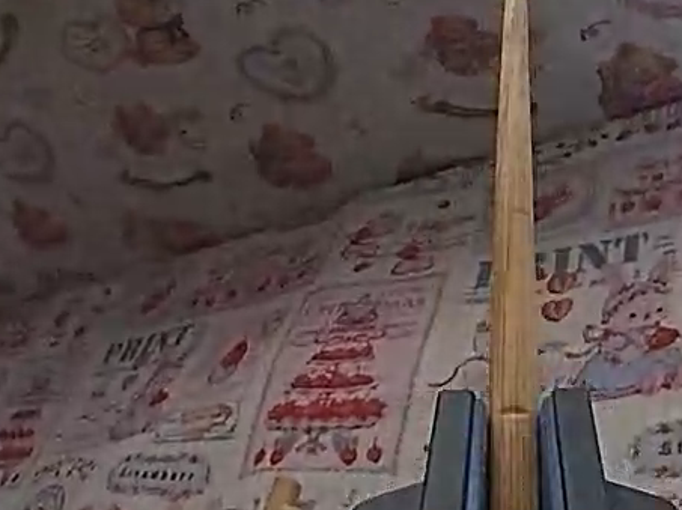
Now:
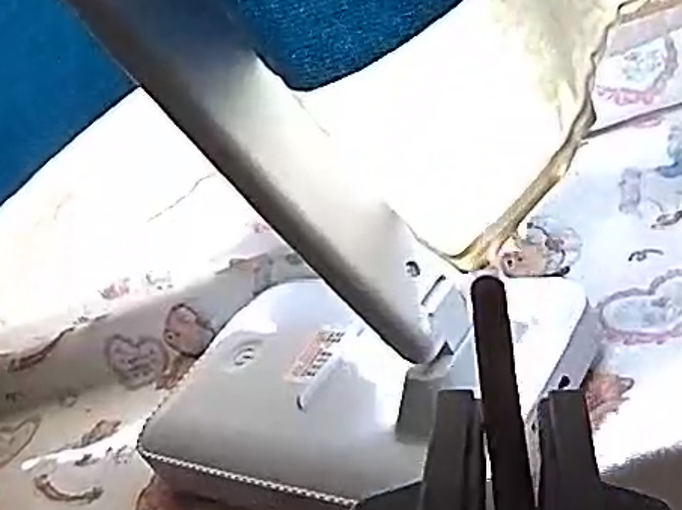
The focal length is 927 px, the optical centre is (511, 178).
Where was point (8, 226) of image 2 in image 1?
out of view
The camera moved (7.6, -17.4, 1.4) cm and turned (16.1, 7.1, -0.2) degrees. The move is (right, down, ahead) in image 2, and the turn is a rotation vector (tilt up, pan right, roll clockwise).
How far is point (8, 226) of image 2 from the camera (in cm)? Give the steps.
In image 1: out of view, so can't triangulate
Depth by eye ≈ 32.0 cm
